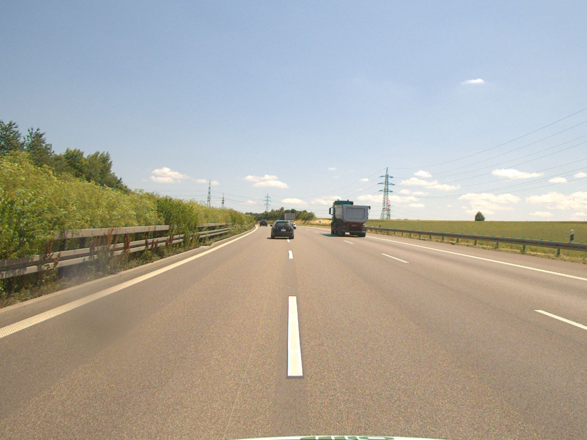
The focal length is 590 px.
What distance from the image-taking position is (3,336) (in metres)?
8.03

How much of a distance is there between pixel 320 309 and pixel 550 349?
424 centimetres

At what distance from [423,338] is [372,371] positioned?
69.6 inches

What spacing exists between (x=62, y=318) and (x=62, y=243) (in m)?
4.02

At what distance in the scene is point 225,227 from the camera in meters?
46.7

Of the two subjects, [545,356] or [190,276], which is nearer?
[545,356]

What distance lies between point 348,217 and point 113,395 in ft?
171

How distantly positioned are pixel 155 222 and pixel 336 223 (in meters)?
45.6

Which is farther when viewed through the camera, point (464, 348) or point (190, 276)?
point (190, 276)

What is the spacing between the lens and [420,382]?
578 cm

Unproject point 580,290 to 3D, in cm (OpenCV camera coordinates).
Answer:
(683, 160, 1387)

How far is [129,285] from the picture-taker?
14251mm

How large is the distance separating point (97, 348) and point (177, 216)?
18.1 meters

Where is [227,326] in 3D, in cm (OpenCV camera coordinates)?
(-98, 150, 882)

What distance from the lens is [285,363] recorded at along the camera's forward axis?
6515mm

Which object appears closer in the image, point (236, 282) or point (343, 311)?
point (343, 311)

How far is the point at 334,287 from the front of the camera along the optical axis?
14.1 meters

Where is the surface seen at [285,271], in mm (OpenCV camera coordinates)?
(-259, 1519, 18505)

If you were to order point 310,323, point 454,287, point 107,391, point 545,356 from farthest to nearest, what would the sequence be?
point 454,287, point 310,323, point 545,356, point 107,391

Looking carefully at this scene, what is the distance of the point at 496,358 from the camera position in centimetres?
674

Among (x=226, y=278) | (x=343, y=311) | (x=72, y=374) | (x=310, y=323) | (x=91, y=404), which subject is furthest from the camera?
(x=226, y=278)

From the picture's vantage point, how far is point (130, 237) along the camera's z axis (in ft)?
62.9

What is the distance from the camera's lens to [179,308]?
10.5 m
